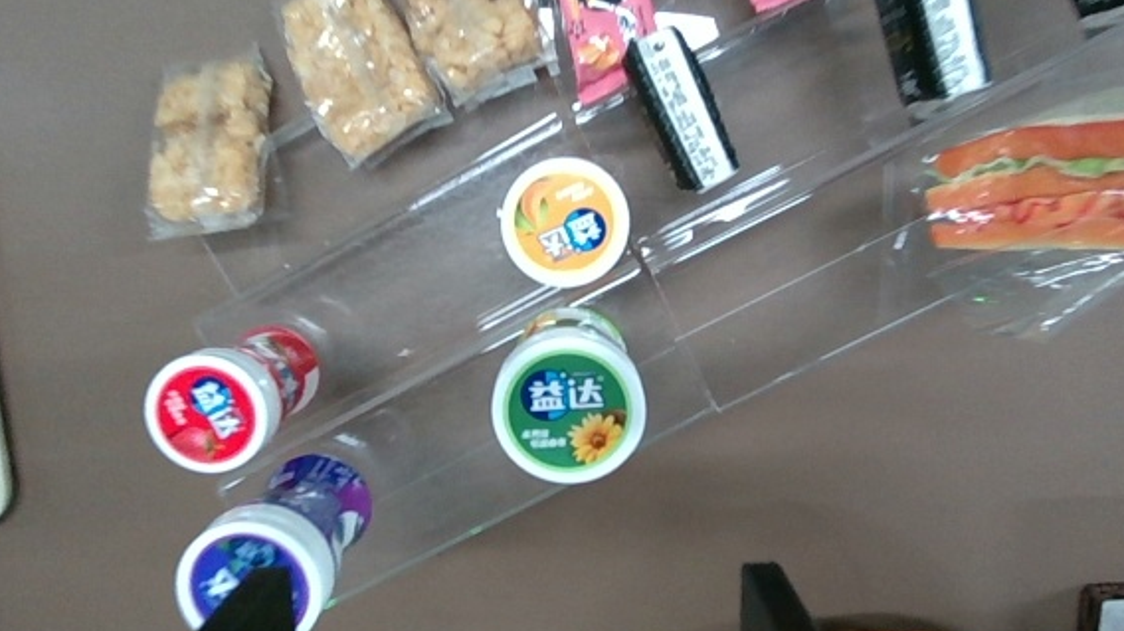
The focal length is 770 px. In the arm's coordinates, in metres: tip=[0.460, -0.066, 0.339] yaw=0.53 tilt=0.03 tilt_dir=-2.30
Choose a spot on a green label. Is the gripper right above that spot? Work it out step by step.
Green label: at (566, 406)
Where the gripper would land: (558, 412)
Error right in the picture ~ 0.004 m
Error up in the picture ~ 0.002 m
Picture right, in the arm's axes = (cos(yaw), sin(yaw)) = (cos(0.53), sin(0.53)) = (0.863, 0.506)
Picture up, in the arm's axes = (-sin(yaw), cos(yaw)) = (-0.506, 0.863)
Move = error right * picture right + error up * picture up = 0.004 * (0.863, 0.506) + 0.002 * (-0.506, 0.863) = (0.002, 0.004) m
Target = tip + move = (0.460, -0.066) + (0.002, 0.004) = (0.462, -0.062) m
Distance to move = sqrt(0.002**2 + 0.004**2) = 0.004 m
Lined up (within 0.02 m)? 0.004 < 0.02, so yes
